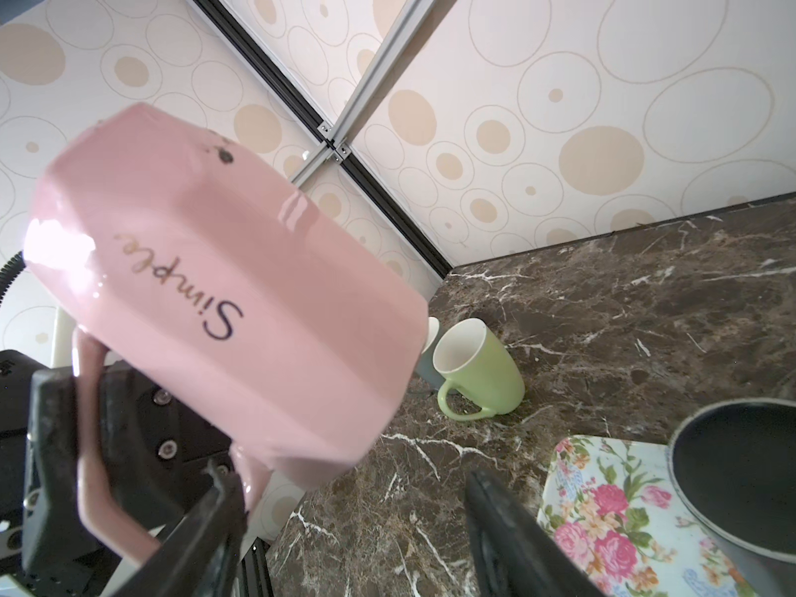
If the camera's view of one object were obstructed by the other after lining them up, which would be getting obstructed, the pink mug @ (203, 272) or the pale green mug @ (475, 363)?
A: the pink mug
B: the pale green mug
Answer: B
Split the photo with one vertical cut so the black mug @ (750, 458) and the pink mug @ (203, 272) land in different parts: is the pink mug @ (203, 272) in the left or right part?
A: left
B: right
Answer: A
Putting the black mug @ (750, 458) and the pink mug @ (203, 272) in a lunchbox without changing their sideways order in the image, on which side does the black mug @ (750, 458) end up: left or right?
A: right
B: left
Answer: A
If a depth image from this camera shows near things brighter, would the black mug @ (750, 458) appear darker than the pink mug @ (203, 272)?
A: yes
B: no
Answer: A
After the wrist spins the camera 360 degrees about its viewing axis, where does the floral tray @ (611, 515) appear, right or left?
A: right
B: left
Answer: A
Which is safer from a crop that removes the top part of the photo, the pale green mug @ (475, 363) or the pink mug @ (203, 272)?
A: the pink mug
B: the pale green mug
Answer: B
